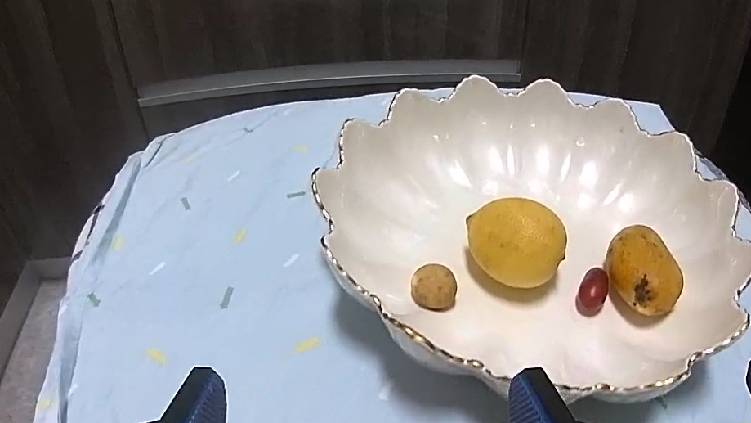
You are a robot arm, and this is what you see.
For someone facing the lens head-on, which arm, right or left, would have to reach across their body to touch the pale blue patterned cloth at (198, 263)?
left
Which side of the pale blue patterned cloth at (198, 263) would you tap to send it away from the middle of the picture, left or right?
right
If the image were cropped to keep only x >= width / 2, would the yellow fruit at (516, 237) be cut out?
no
